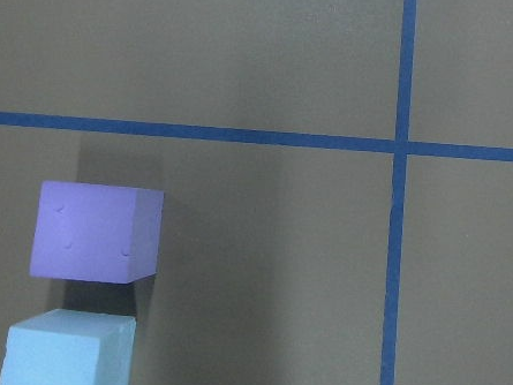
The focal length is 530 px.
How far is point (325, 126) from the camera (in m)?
0.404
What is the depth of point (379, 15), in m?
0.414
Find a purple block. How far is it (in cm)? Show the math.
Pixel: (97, 232)
Opposite edges: (36, 227), (159, 238)
Size in pixels = sqrt((159 - 36)**2 + (238 - 227)**2) = 123 px
True size ~ 7.9 cm
Depth = focal length * true size / size in pixels = 530 * 7.9 / 123 = 34.0 cm
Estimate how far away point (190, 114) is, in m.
0.403
